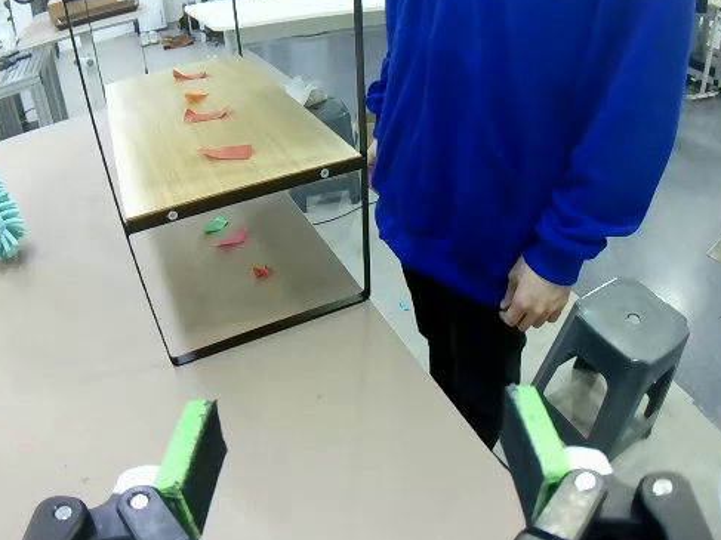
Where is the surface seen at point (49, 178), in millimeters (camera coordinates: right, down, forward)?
(-531, -155, 795)

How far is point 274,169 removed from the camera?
431mm

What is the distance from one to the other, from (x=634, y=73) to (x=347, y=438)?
403 millimetres

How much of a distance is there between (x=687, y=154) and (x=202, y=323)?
312.4cm

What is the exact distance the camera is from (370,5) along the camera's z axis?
1.881 m

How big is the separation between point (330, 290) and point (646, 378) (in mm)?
856

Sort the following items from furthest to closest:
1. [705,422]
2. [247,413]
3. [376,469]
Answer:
[705,422]
[247,413]
[376,469]

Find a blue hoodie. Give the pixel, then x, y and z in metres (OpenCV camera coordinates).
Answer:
(532,79), at (0.169, -0.185, 0.479)

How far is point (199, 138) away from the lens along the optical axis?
488 mm

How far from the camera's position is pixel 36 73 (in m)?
1.918

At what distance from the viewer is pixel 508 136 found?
537 millimetres

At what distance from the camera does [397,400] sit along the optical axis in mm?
450

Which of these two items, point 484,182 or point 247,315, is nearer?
point 247,315

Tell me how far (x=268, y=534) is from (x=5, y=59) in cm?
275.5

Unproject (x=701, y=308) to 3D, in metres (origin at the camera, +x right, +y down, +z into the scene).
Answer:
(1.276, 0.151, 1.711)

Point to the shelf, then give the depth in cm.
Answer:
[213, 136], 49.1 cm

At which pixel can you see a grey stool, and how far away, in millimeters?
(613, 336), 1088 millimeters

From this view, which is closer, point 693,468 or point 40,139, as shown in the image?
point 40,139

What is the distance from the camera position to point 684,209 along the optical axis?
224.3cm

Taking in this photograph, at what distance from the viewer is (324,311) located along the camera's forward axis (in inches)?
20.95
